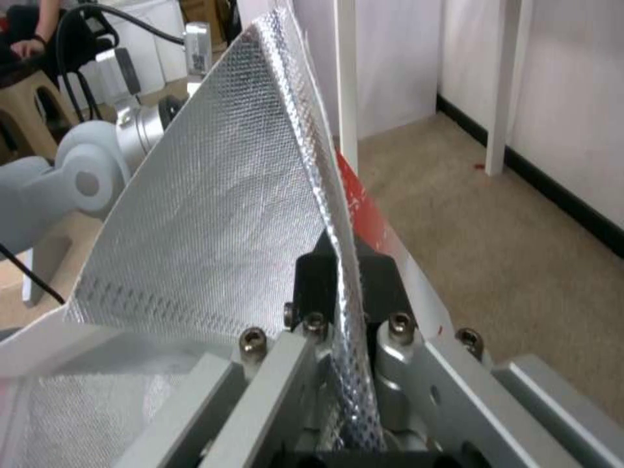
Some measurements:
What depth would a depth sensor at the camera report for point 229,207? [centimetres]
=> approx. 16.5 cm
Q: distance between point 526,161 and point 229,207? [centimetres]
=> approx. 116.0 cm
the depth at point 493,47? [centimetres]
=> approx. 108.7 cm
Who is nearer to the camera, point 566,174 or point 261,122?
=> point 261,122
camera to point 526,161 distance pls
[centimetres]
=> approx. 103.4 cm
